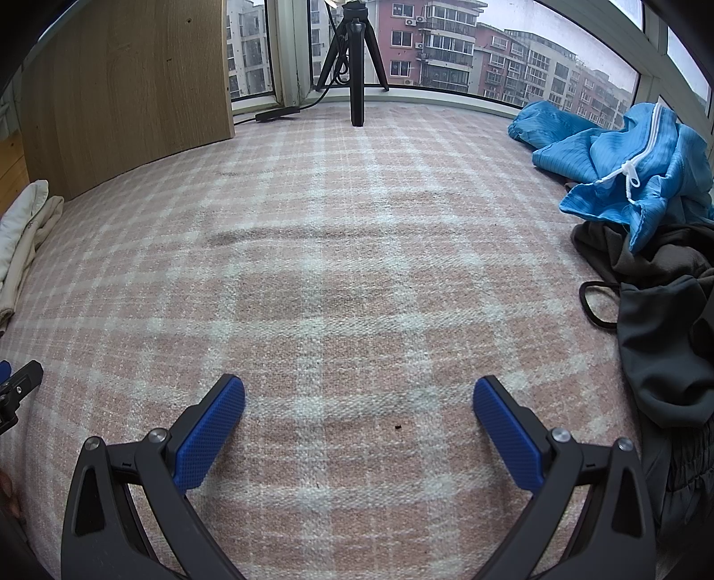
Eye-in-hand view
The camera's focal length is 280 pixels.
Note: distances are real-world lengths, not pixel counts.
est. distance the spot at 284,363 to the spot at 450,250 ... 0.116 m
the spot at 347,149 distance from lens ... 0.248 m
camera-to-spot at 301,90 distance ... 0.358 m
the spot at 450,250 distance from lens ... 0.160 m
